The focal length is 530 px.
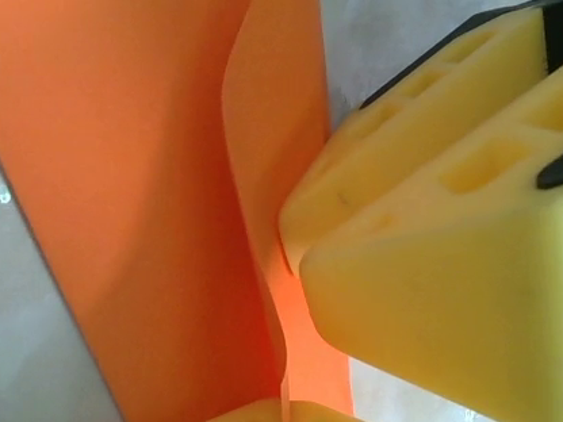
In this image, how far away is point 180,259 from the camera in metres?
0.09

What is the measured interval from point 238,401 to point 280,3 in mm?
80

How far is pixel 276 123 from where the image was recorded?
0.11 m

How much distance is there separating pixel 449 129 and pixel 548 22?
0.03 metres

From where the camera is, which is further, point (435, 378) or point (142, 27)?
point (142, 27)

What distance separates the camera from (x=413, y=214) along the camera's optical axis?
6.5cm

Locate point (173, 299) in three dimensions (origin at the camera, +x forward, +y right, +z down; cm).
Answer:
(9.0, -1.8, 1.5)

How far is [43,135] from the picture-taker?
7.9cm

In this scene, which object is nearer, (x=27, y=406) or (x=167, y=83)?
(x=27, y=406)

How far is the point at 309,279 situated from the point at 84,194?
0.04 m

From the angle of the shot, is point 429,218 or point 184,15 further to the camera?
point 184,15

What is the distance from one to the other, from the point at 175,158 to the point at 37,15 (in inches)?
1.18

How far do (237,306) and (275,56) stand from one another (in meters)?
0.05

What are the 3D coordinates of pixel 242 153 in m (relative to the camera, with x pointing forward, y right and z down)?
(0.100, -0.007, -0.011)

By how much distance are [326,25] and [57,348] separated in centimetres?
9.1

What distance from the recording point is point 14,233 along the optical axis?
75 millimetres

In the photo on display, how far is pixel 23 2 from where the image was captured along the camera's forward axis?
8.0 centimetres

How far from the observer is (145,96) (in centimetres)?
9.1

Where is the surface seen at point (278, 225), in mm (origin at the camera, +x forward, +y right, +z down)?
(102, -1, 3)

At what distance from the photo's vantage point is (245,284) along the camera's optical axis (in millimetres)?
100

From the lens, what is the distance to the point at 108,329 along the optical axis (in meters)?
0.08
